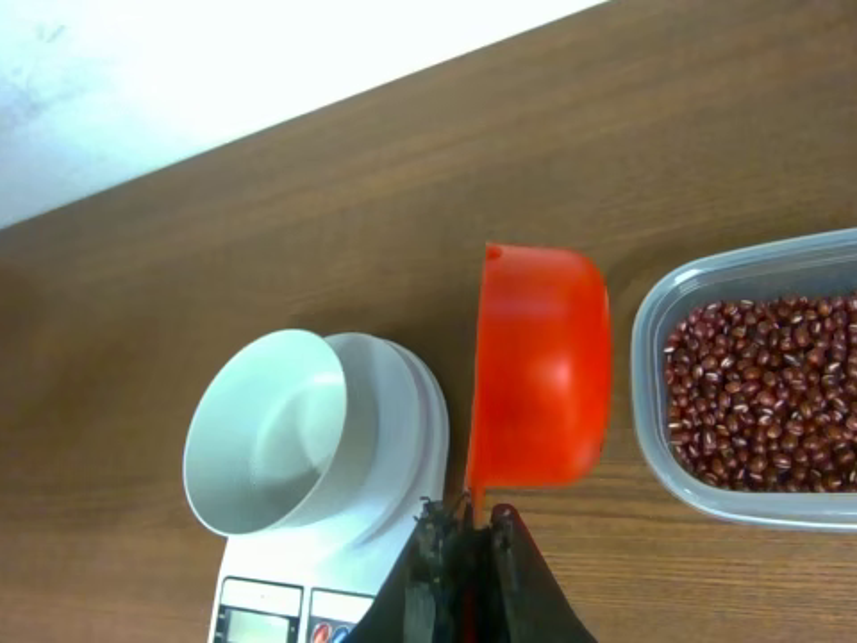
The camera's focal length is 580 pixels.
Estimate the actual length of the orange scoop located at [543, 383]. about 0.043 m
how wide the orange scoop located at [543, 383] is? about 0.024 m
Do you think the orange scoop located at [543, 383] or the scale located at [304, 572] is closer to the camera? the orange scoop
